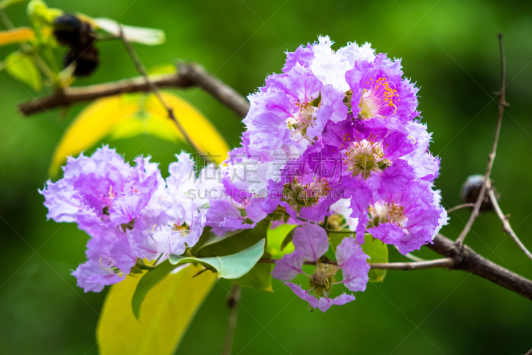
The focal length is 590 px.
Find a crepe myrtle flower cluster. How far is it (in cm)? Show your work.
Pixel: (276, 176)
Edge pixels: (50, 216), (429, 139)
Size in the image = √((429 − 50)² + (216 − 139)²) = 387 px
Physical size ≈ 17.6 cm
Distance = focal length × physical size ÷ size in the image = 590 × 17.6 ÷ 387 = 26.8 cm
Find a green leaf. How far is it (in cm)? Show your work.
Pixel: (227, 261)
Edge pixels: (169, 262), (260, 258)
Size in the image = √((260 − 169)² + (262 − 258)²) = 91 px
Physical size ≈ 3.9 cm
Distance = focal length × physical size ÷ size in the image = 590 × 3.9 ÷ 91 = 25.3 cm
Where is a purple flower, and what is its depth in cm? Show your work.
Pixel: (126, 211)
Edge pixels: (48, 215), (205, 210)
Size in the image = √((205 − 48)² + (215 − 210)²) = 157 px
Physical size ≈ 7.6 cm
Distance = focal length × physical size ÷ size in the image = 590 × 7.6 ÷ 157 = 28.6 cm
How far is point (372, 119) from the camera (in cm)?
25.7
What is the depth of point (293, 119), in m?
0.27
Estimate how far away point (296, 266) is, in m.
0.28
